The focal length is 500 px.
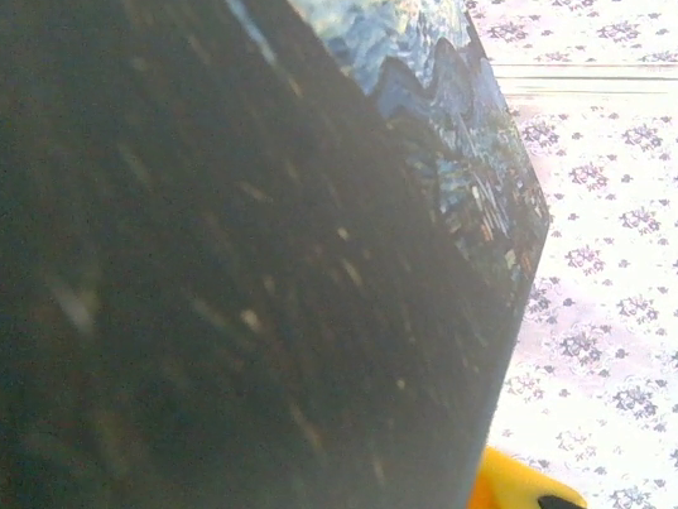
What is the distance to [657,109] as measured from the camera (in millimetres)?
645

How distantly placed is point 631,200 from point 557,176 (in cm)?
9.4

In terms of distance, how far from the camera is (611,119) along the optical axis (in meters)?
0.66

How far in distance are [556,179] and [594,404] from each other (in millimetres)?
285

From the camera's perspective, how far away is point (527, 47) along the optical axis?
63.0 centimetres

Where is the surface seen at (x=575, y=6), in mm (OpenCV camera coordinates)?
(261, -273, 549)

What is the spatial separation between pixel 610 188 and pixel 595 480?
1.168ft

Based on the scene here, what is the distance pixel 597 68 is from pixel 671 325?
1.087 ft

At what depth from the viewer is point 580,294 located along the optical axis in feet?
2.02

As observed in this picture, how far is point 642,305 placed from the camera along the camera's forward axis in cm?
59.9

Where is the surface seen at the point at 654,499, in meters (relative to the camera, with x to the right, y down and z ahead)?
(0.351, 0.272, 0.547)

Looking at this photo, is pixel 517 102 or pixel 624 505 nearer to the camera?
pixel 624 505

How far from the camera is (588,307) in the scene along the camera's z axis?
0.61 meters

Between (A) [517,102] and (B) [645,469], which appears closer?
(B) [645,469]

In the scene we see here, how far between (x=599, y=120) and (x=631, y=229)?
0.15 metres

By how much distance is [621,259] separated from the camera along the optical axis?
61.6cm

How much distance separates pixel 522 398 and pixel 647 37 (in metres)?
0.45

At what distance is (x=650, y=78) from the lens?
0.63 m

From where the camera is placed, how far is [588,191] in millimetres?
645

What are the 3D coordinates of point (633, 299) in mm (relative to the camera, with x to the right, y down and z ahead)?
(358, 55, 602)
